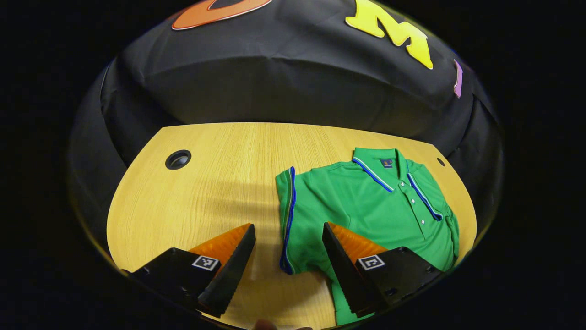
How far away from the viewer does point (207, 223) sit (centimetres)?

roughly 13.4 centimetres

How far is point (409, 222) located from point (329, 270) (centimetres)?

roughly 16.4 centimetres

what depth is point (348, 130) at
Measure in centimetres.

roughly 36.2 centimetres

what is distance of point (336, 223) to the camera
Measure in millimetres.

roughly 161 millimetres

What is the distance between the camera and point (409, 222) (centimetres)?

roughly 16.7 centimetres

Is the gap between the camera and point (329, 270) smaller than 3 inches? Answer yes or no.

no

